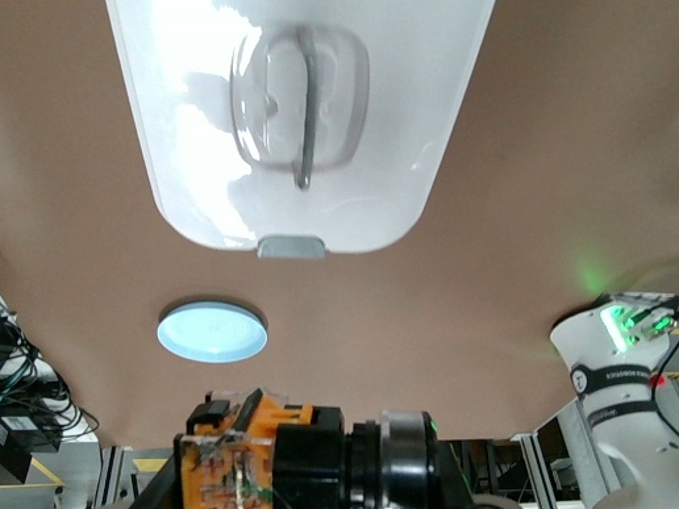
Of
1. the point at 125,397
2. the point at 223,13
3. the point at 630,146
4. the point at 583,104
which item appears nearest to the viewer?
the point at 223,13

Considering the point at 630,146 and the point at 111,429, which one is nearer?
the point at 630,146

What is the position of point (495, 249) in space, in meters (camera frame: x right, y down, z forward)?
(0.237, -0.008, 0.773)

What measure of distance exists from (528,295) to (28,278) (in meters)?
0.80

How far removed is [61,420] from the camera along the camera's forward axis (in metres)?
1.15

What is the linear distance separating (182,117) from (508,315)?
730 mm

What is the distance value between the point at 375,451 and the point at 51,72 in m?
0.53

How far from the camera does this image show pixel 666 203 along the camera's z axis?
719 mm

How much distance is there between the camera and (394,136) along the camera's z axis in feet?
1.31

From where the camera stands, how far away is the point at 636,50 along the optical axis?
0.53m

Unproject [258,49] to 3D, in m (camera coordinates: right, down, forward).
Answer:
(-0.053, -0.135, 0.341)

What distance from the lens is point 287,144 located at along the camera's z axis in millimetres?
401

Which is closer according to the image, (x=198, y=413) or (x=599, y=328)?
(x=198, y=413)

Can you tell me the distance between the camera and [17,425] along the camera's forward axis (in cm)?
110.7

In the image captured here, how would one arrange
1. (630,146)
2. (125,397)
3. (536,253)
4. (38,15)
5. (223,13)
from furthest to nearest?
(125,397), (536,253), (630,146), (38,15), (223,13)

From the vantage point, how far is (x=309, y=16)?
1.066ft

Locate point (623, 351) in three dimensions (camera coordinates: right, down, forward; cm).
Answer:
(49.0, 16.8, 86.1)

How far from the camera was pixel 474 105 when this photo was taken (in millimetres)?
568

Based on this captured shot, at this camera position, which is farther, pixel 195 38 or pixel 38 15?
pixel 38 15

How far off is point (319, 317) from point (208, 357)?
8.98 inches

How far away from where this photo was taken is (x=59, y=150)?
57.7 centimetres

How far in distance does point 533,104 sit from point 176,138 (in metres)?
0.39

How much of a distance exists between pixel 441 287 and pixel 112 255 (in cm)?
50.9
